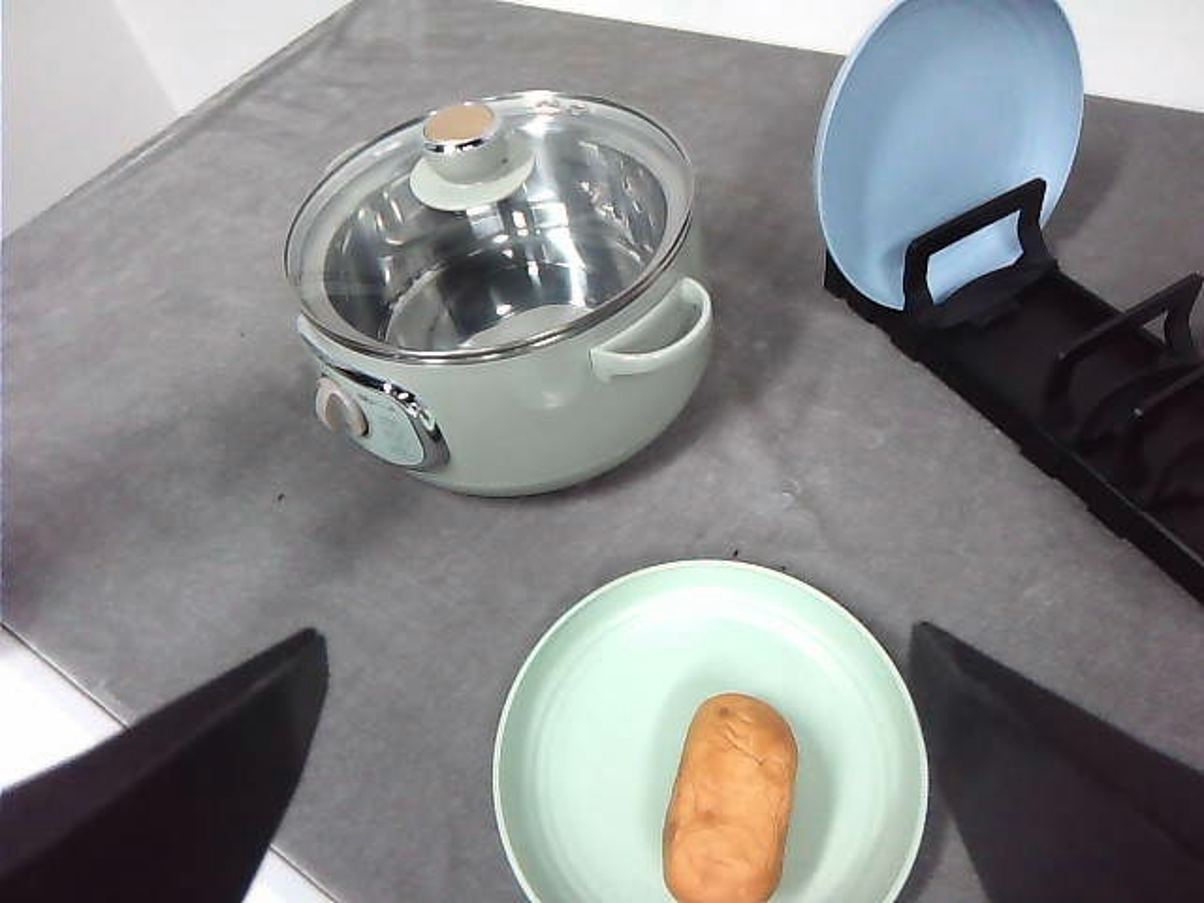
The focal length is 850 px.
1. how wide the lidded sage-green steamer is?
Close to 21.4 centimetres.
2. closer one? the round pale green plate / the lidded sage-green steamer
The round pale green plate, it seems.
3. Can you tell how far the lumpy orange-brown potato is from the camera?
It's 35.8 centimetres away.
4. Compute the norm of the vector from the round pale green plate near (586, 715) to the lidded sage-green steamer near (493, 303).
I get 28.6 centimetres.
